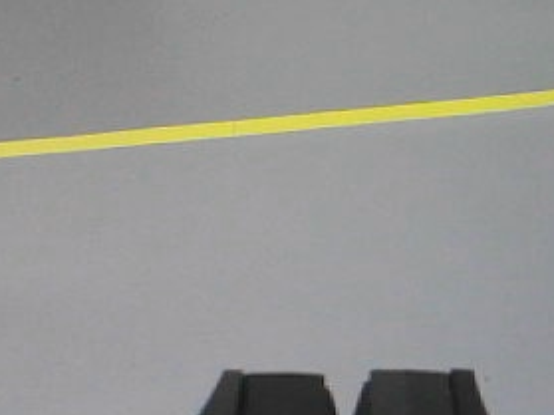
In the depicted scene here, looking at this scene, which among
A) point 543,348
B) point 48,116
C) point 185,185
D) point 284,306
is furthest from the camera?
point 48,116

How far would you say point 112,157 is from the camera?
179.8 centimetres

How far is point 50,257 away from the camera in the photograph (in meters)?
1.592

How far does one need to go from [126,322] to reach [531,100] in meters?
0.858

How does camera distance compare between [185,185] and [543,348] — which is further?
[185,185]

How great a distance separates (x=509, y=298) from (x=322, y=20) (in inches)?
38.58

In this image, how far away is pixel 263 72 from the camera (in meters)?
2.011

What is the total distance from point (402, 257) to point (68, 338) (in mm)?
501

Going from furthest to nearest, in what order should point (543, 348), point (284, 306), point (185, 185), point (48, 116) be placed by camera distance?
1. point (48, 116)
2. point (185, 185)
3. point (284, 306)
4. point (543, 348)

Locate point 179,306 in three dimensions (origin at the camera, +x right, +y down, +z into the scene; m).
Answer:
(-0.142, 0.146, 1.461)

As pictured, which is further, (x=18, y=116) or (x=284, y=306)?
(x=18, y=116)

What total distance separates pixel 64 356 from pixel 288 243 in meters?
0.375

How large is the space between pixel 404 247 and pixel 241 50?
76.2 cm

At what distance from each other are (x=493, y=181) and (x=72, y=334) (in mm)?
706

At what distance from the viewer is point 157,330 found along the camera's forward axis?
1.423m

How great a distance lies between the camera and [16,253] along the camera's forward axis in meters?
1.613

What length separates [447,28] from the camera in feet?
6.810

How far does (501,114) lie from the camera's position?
175.7cm

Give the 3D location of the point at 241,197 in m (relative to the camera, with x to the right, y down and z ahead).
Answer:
(-0.059, -0.017, 1.653)

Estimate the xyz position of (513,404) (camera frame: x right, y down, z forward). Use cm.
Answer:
(30.0, 25.0, 123.3)

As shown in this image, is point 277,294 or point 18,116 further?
point 18,116

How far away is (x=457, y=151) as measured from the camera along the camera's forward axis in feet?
5.517

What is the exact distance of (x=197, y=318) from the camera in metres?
1.432
